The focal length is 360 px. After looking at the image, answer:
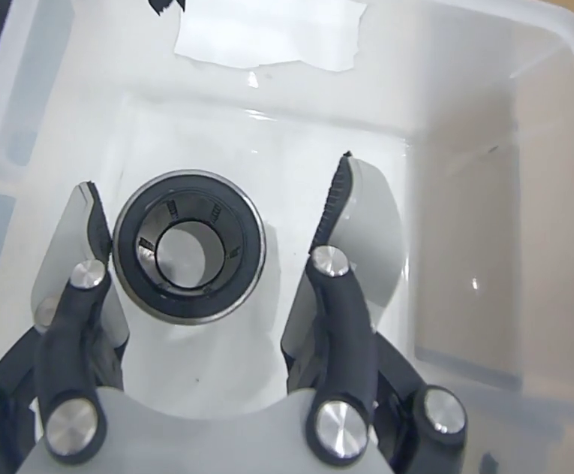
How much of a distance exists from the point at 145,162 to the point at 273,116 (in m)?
0.078

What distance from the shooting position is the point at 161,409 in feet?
0.580

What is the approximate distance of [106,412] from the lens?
6.1 centimetres

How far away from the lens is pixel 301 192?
0.668 ft

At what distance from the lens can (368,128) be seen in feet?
0.702

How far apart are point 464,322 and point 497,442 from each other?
0.046m

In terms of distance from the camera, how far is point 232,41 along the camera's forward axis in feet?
0.609

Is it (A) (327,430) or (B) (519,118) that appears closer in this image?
(A) (327,430)

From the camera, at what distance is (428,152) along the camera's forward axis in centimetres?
21.2

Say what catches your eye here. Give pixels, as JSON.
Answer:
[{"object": "bearing", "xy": [191, 255]}]

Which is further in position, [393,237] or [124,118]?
[124,118]

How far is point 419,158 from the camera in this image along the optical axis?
21.7 centimetres

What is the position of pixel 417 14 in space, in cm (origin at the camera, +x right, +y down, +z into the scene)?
(4.8, -8.0, 12.7)

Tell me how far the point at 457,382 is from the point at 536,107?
0.119m

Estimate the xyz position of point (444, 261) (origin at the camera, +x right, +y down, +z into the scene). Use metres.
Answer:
(0.076, 0.012, 0.193)

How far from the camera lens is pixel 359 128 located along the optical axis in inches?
8.38

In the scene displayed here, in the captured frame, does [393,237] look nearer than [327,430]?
No

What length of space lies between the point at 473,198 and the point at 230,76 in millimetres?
130
